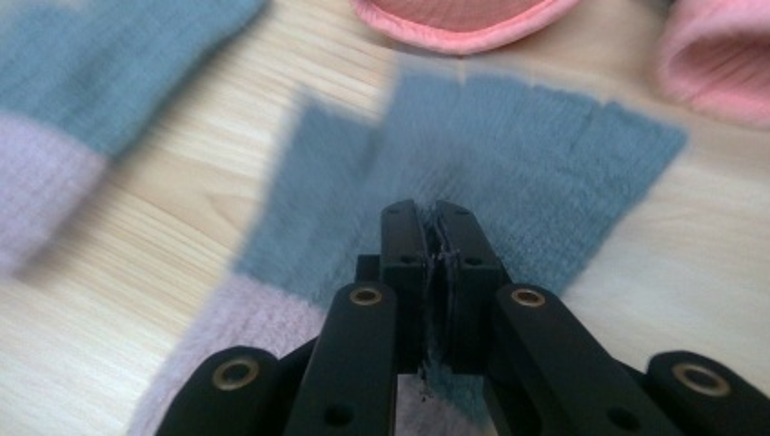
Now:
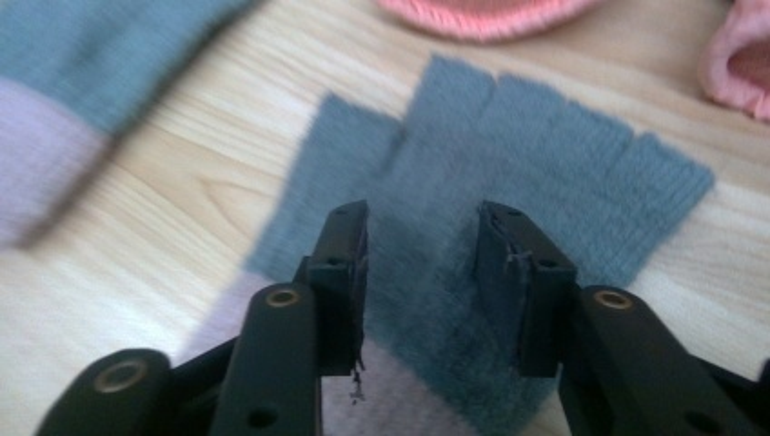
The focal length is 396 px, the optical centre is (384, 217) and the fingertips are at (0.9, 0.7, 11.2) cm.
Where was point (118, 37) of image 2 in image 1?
[115, 65]
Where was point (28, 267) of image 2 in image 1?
[29, 295]
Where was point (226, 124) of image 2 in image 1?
[228, 141]
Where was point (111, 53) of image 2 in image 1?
[110, 81]
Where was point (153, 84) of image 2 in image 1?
[153, 108]
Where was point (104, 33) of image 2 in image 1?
[100, 61]
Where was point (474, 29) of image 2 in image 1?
[454, 43]
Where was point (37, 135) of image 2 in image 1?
[38, 162]
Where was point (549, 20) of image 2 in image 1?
[518, 32]
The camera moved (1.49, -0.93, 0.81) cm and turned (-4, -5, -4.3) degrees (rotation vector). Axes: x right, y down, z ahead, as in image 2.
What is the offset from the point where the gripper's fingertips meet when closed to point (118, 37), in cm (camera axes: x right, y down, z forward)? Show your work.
In image 1: (115, 65)
Lens distortion: small
With the camera's turn undone = (115, 65) rotated by (4, 5, 4.3) degrees = (168, 23)
Disparity in x = 168 - 118 = 50 px
Pixels from centre = 168 - 384 = -216 px
Depth = (focal length × move right - pixels from centre × move ahead) / disparity = (396 × 1.49 - (-216) × 0.81) / 50 = (590.04 - (-174.96)) / 50 = 765 / 50 = 15.3 cm
Right of the camera = (x - centre x) × depth / focal length = (118 - 384) × 15.3 / 396 = -10.3 cm
Down from the camera = (y - centre y) × depth / focal length = (37 - 217) × 15.3 / 396 = -7.0 cm
Offset = (right, down, depth) - fingertips = (-10.3, -7.0, 15.3) - (0.9, 0.7, 11.2) = (-11.2, -7.7, 4.1) cm
Between the fingers? no
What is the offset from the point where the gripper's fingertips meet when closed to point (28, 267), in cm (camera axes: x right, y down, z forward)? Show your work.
In image 1: (29, 295)
Lens distortion: small
With the camera's turn undone = (29, 295) rotated by (4, 5, 4.3) degrees = (86, 239)
Disparity in x = 86 - 28 = 58 px
Pixels from centre = 86 - 384 = -298 px
Depth = (focal length × move right - pixels from centre × move ahead) / disparity = (396 × 1.49 - (-298) × 0.81) / 58 = (590.04 - (-241.38)) / 58 = 831.42 / 58 = 14.3 cm
Right of the camera = (x - centre x) × depth / focal length = (28 - 384) × 14.3 / 396 = -12.9 cm
Down from the camera = (y - centre y) × depth / focal length = (267 - 217) × 14.3 / 396 = 1.8 cm
Offset = (right, down, depth) - fingertips = (-12.9, 1.8, 14.3) - (0.9, 0.7, 11.2) = (-13.8, 1.1, 3.1) cm
Between the fingers? no
